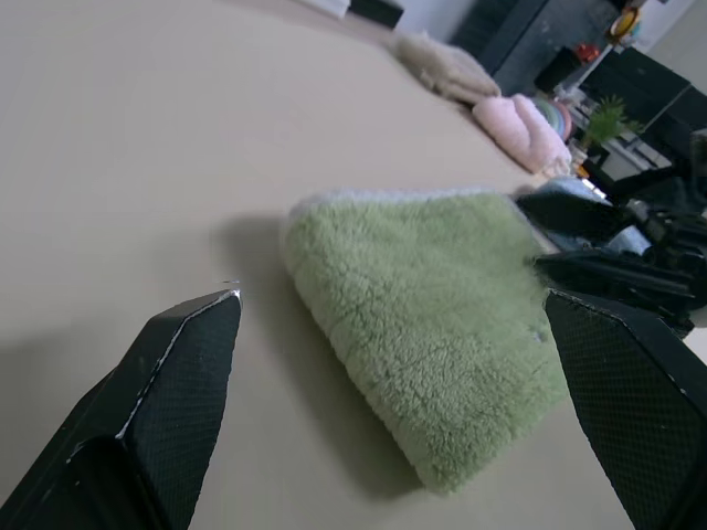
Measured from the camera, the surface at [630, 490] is 7.0 centimetres away.
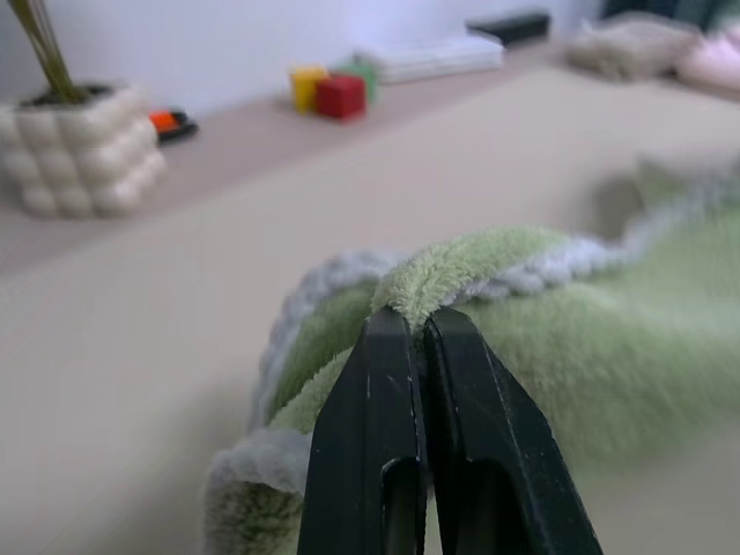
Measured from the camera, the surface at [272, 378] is 11.6 centimetres away.
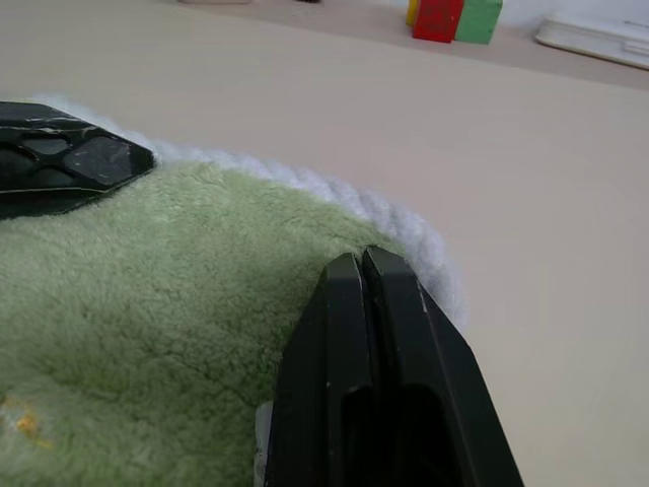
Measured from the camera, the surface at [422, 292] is 7.5 centimetres away.
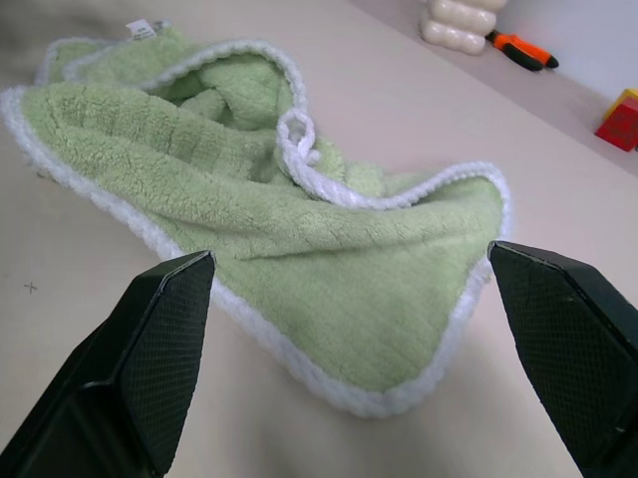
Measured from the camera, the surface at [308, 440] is 14.2 centimetres away.
